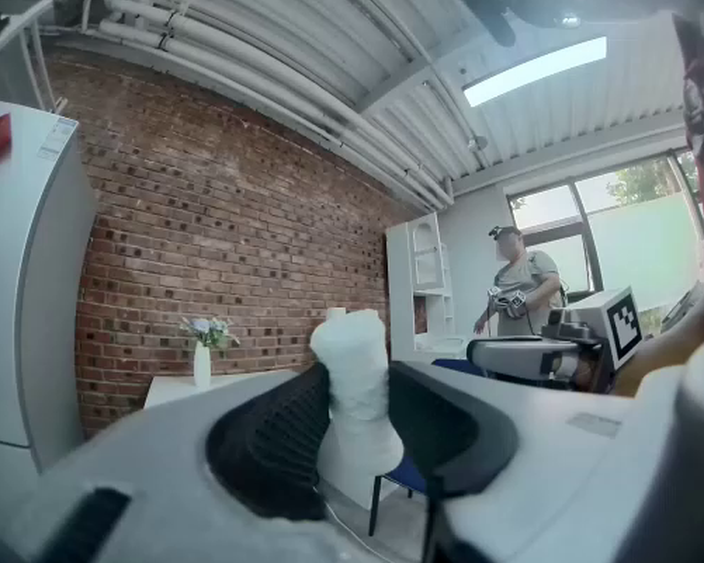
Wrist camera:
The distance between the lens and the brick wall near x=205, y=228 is 1.011 m.
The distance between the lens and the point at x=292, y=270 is 1.385 m.
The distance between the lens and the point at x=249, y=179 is 1.207 m.
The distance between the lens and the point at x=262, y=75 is 1.063 m.
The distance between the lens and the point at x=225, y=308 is 1.061 m.
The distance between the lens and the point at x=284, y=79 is 0.982 m.
